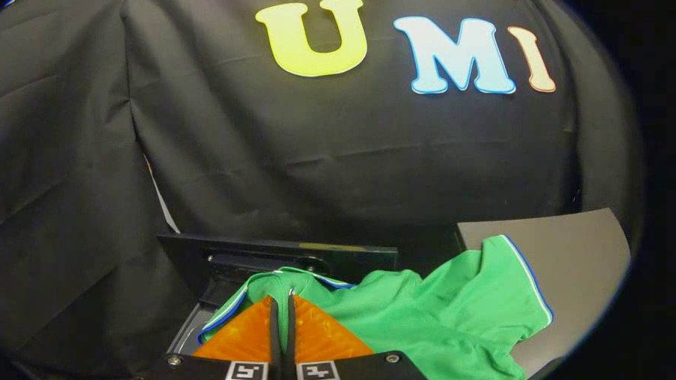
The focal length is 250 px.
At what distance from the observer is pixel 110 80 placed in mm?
446

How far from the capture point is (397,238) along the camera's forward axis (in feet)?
2.79

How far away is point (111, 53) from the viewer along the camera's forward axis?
16.29 inches

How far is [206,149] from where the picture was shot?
26.66 inches

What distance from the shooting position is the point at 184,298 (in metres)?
0.71

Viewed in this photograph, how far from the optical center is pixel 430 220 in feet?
2.70

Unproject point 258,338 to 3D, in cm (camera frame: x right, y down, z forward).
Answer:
(-3.2, 7.7, 8.7)

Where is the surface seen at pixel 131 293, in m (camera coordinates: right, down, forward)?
(-0.654, 0.402, 0.523)

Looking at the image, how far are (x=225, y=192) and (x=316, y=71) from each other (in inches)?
20.79

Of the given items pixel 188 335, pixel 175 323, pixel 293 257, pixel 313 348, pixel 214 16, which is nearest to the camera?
pixel 313 348

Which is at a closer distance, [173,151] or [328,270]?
[328,270]

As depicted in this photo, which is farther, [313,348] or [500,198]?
[500,198]

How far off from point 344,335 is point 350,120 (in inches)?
27.37

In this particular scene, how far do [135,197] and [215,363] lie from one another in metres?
0.78

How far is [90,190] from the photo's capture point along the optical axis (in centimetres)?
43.1

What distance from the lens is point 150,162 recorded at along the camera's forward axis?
62.0cm

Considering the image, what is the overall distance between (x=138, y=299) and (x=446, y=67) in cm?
131.8

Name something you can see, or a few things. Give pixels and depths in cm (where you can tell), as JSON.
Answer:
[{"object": "green shirt", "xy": [440, 320]}, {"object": "washing machine", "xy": [221, 267], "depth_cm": 30.2}]
